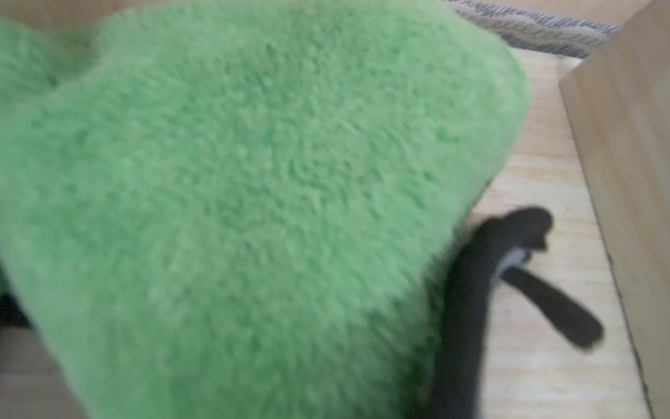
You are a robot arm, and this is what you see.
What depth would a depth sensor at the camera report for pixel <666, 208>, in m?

0.128

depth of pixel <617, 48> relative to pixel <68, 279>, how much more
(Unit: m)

0.081

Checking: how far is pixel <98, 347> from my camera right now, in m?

0.066

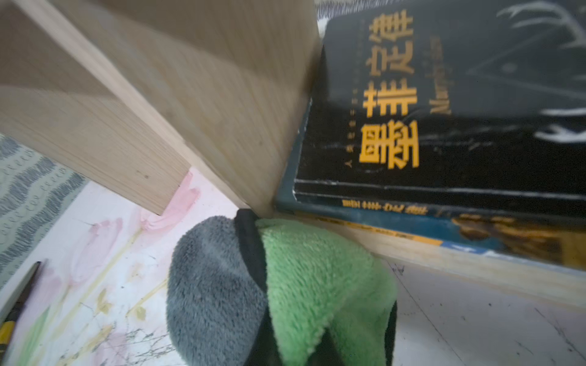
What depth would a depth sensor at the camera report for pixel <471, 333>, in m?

0.170

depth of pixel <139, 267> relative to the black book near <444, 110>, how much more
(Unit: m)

0.185

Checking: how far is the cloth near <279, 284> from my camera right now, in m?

0.072

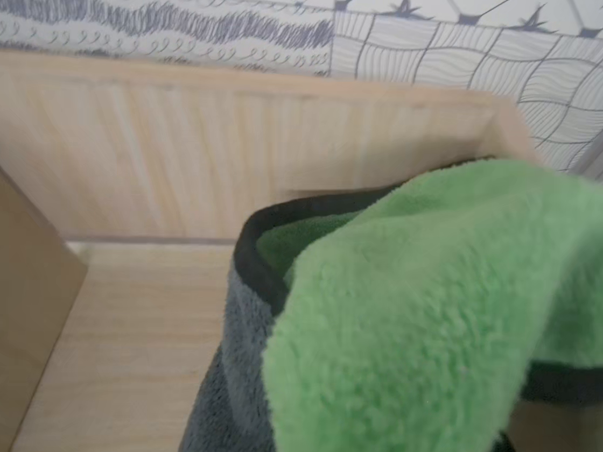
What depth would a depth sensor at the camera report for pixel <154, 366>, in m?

0.200

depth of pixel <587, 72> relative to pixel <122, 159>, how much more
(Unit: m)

0.214

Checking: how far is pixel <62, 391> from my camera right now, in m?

0.195

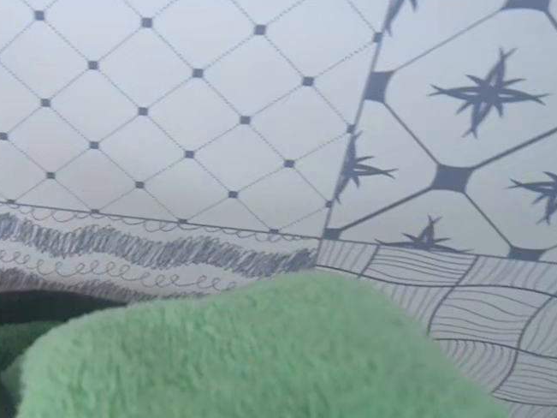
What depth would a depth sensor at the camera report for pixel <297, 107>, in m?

0.408

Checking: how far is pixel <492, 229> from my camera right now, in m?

0.471

